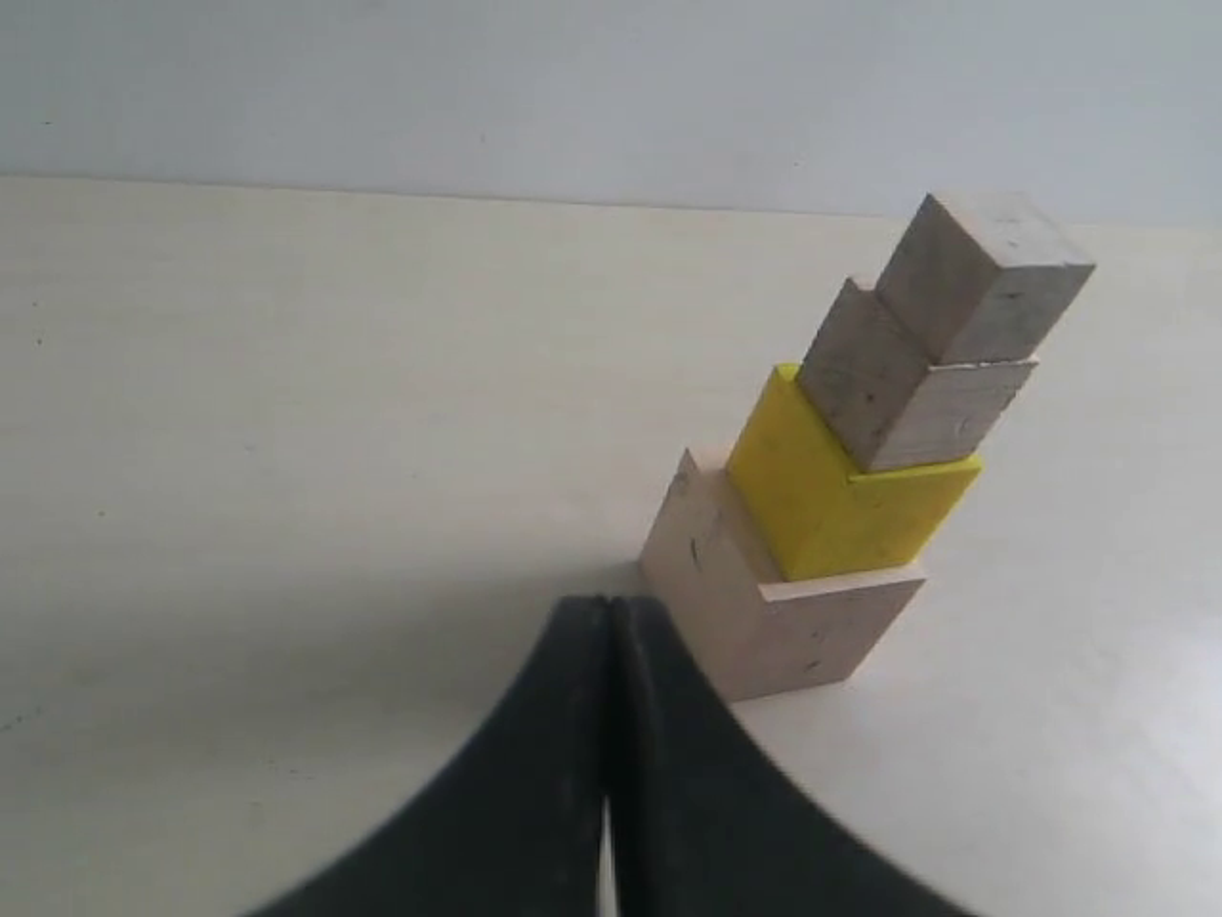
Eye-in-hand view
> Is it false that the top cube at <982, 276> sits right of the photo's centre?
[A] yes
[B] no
[B]
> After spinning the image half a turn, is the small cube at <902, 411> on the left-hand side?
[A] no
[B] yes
[B]
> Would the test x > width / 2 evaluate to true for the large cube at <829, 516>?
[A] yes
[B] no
[A]
